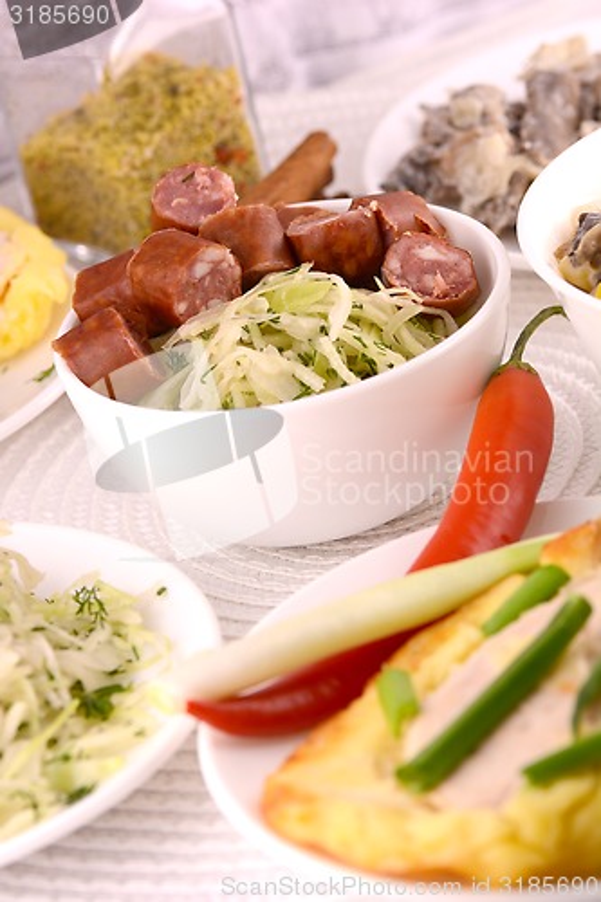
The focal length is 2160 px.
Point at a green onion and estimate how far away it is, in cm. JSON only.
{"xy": [351, 623], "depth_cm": 53.7}
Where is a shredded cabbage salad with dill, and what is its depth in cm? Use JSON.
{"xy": [293, 343], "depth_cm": 65.0}
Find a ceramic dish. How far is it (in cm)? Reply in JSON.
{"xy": [309, 435], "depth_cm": 61.8}
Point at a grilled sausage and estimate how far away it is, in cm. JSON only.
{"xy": [181, 276], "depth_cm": 65.1}
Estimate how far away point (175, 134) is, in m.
0.86
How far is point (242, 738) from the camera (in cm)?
53.5
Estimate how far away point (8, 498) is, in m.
0.72
